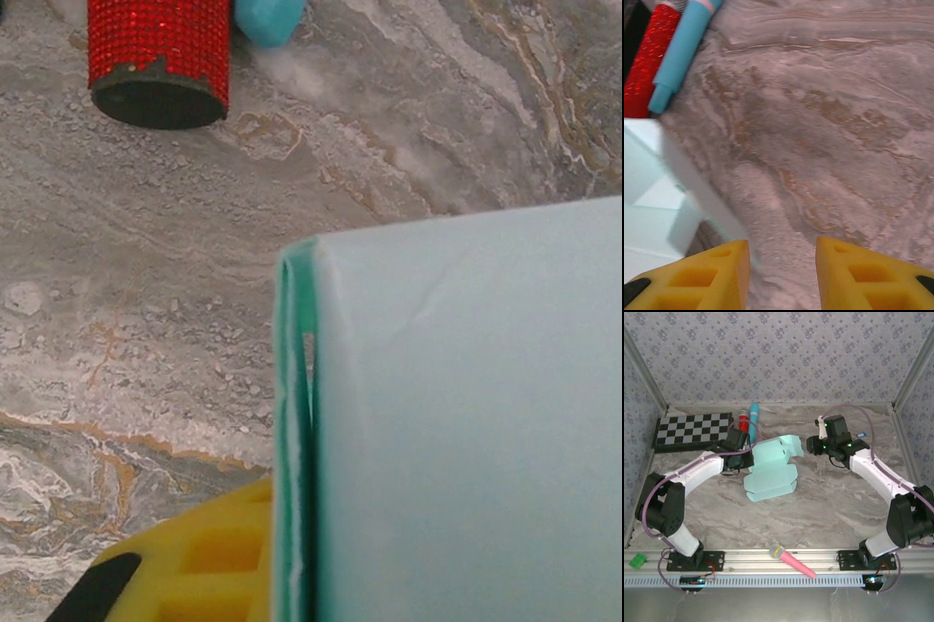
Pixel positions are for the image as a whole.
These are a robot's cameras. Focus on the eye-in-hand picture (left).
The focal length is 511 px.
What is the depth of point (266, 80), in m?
0.175
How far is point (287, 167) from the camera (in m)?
0.176
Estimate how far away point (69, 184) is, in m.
0.159
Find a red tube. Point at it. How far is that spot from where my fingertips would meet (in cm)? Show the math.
Where the fingertips would meet: at (321, 503), depth ~ 9.3 cm
Red tube: at (158, 59), depth ~ 13.0 cm
Ahead = object depth - fingertip depth = 13.0 - 9.3 = 3.7 cm
Right of the fingertips ~ -4.1 cm
Down from the fingertips ~ -10.0 cm
Distance = sqrt(ahead**2 + right**2 + down**2) = sqrt(3.7**2 + (-4.1)**2 + (-10.0)**2) = 11.4 cm
